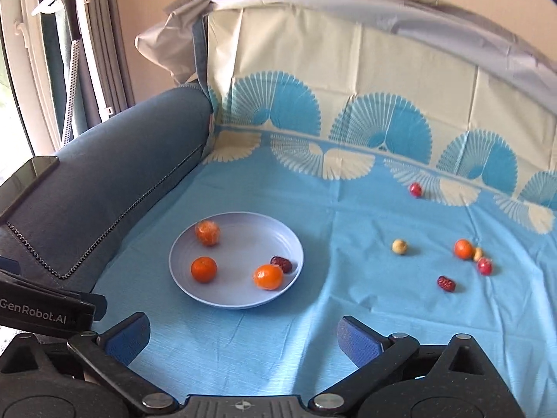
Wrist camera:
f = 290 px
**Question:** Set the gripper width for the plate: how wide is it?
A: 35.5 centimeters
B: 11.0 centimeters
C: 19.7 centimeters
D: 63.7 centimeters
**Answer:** C: 19.7 centimeters

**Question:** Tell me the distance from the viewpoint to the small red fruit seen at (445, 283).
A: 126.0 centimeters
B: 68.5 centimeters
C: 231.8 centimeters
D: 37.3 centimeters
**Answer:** D: 37.3 centimeters

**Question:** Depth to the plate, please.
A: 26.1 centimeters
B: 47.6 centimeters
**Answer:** B: 47.6 centimeters

